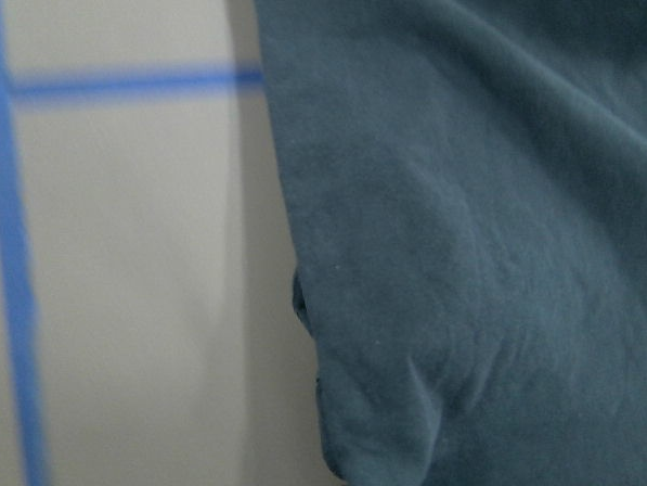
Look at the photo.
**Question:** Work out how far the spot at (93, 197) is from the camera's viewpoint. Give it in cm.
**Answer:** It's 18.1 cm away.

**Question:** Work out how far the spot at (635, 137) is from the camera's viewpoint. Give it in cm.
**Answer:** It's 22.5 cm away.

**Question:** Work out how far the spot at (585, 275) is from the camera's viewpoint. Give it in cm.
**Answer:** It's 21.3 cm away.

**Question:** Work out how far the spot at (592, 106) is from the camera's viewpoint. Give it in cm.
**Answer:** It's 22.1 cm away.

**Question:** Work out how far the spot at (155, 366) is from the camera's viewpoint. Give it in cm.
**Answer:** It's 17.5 cm away.

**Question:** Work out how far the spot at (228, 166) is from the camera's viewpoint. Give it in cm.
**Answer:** It's 19.3 cm away.

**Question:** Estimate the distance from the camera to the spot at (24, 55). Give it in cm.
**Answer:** The depth is 18.3 cm.

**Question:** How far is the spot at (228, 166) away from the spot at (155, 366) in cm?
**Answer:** They're about 7.7 cm apart.

